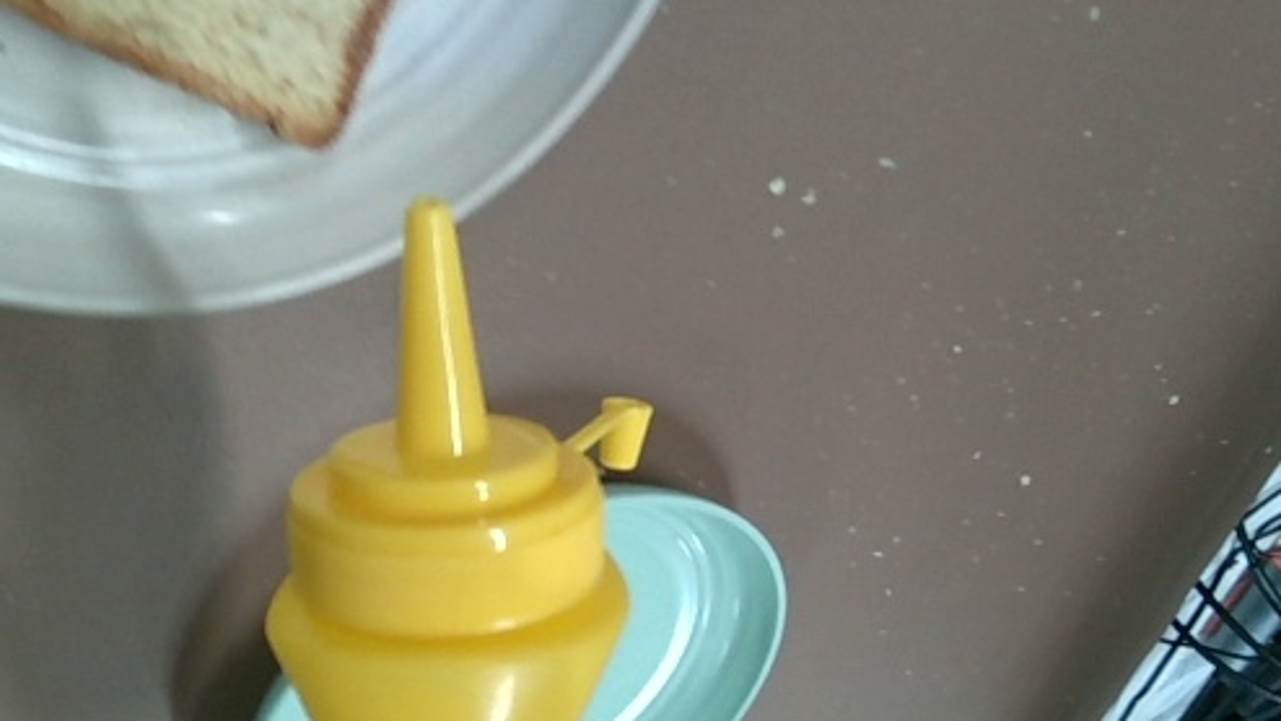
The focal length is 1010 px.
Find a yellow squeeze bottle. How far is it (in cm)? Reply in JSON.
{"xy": [447, 610], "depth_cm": 10.5}
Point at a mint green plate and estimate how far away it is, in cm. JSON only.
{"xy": [691, 665], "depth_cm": 39.3}
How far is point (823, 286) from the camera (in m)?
0.31
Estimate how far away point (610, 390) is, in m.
0.30
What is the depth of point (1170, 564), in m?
0.59
